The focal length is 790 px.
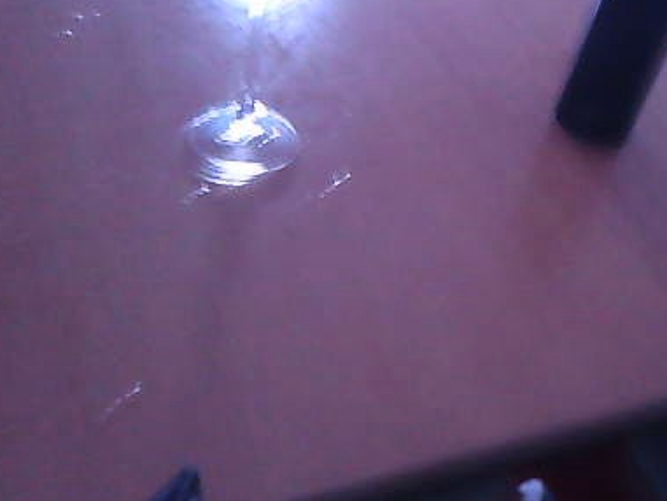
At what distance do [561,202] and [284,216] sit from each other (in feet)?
0.65

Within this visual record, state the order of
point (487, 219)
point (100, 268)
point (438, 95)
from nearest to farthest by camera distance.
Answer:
point (100, 268)
point (487, 219)
point (438, 95)

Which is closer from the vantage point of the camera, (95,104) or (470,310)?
(470,310)

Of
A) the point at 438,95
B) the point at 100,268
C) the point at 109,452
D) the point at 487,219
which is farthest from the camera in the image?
the point at 438,95

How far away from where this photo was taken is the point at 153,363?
0.41 m

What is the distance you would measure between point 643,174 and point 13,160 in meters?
0.44

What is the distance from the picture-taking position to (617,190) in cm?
56.8

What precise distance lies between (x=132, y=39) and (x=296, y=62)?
4.78 inches

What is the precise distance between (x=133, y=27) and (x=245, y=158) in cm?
17.3

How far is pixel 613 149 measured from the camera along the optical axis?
60.7 centimetres

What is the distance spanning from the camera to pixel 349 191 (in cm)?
52.1

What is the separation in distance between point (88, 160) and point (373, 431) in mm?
247

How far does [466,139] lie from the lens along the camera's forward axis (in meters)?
0.58

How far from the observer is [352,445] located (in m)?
0.39

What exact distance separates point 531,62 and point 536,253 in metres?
0.26

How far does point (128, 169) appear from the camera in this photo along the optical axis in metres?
0.51

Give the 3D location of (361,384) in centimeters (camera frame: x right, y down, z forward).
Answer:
(1.5, 6.8, 41.2)

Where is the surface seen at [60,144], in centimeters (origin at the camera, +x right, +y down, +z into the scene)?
(-16.6, -6.6, 51.2)

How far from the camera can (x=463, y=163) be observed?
56.1 centimetres

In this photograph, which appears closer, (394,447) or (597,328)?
(394,447)

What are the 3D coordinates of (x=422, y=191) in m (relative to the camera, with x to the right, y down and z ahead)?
(0.060, -0.039, 0.533)

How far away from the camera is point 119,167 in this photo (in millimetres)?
505

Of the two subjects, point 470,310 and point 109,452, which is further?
point 470,310
